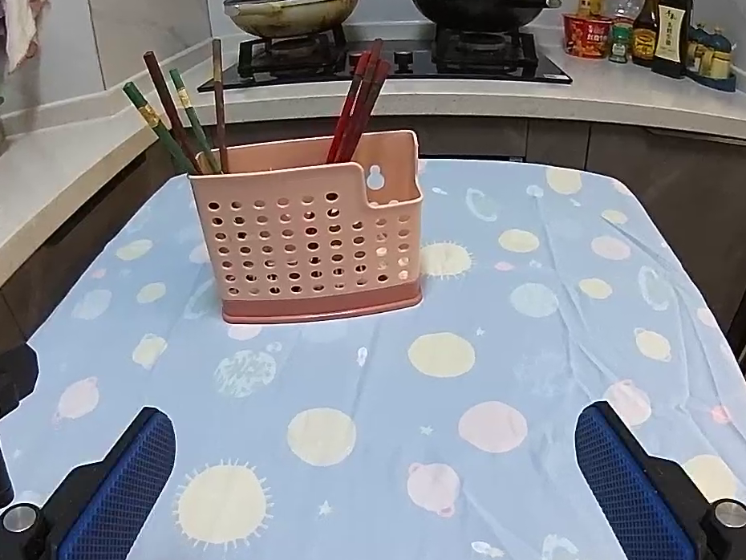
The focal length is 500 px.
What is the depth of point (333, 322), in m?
0.436
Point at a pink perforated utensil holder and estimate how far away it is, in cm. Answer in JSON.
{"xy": [304, 239], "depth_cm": 37.2}
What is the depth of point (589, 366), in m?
0.377
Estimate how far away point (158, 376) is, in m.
0.387
